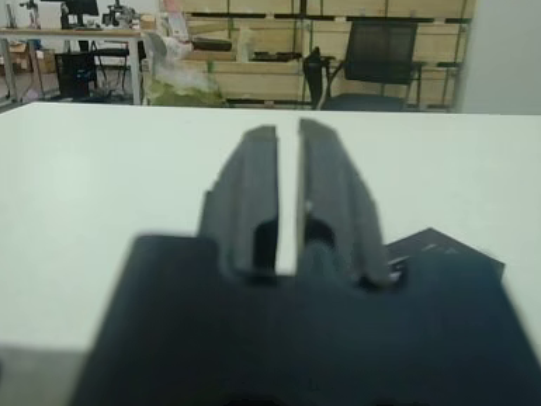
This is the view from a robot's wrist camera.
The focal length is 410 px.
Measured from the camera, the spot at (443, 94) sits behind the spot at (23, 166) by 216 centimeters.
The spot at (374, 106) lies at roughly 224 centimeters from the camera.
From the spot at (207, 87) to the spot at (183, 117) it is 178 centimeters.
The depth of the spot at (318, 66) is 229 centimeters.
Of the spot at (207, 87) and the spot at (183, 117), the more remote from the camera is the spot at (207, 87).
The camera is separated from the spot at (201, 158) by 50 centimeters.
